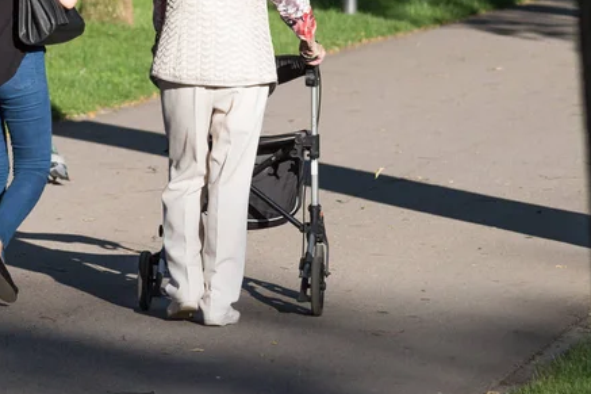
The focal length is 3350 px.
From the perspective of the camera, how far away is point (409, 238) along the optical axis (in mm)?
16658

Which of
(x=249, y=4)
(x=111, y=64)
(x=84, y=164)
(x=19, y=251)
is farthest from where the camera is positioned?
(x=111, y=64)

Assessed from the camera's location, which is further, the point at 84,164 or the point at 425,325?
the point at 84,164

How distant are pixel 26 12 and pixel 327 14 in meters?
25.1

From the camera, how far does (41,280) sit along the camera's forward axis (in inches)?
583

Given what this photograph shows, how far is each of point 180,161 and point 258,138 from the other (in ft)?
1.17

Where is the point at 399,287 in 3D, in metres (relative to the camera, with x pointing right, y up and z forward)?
(0.45, -0.39, 14.57)

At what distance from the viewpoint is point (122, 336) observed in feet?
42.1

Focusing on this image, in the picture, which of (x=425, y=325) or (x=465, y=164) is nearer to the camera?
(x=425, y=325)

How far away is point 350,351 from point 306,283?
0.94 meters

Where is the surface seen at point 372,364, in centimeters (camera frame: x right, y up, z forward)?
(28, -60, 1206)

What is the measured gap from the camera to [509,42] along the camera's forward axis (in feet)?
115

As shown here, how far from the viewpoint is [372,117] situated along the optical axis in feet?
81.1

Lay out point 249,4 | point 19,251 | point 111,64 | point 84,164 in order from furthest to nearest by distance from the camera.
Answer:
point 111,64 → point 84,164 → point 19,251 → point 249,4

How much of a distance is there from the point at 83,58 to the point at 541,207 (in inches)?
473

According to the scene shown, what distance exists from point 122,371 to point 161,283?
1.92 metres

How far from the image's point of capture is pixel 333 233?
55.4ft

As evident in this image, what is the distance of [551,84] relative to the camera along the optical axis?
28.6 meters

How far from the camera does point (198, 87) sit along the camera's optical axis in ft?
40.7

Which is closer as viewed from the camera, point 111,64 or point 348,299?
point 348,299

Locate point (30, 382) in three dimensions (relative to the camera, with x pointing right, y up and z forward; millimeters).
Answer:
(-910, -636, 11520)

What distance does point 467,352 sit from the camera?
12.4m

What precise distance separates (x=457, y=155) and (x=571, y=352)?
30.9ft
